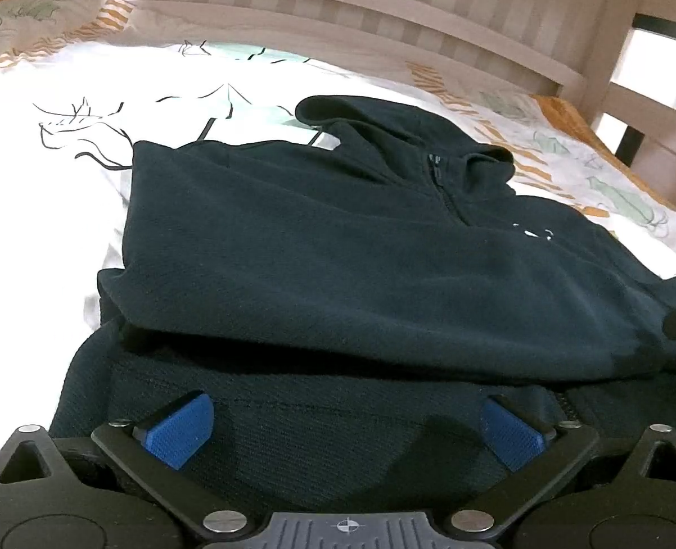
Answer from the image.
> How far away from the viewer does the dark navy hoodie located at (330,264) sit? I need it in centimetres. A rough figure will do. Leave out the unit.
20
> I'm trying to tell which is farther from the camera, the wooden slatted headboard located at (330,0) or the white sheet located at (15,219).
wooden slatted headboard
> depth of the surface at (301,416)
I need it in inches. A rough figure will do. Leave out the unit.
5
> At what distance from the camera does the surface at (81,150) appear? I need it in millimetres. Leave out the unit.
249
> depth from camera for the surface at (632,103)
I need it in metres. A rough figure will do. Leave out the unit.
0.92
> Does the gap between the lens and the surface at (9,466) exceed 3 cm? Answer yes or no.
Yes.
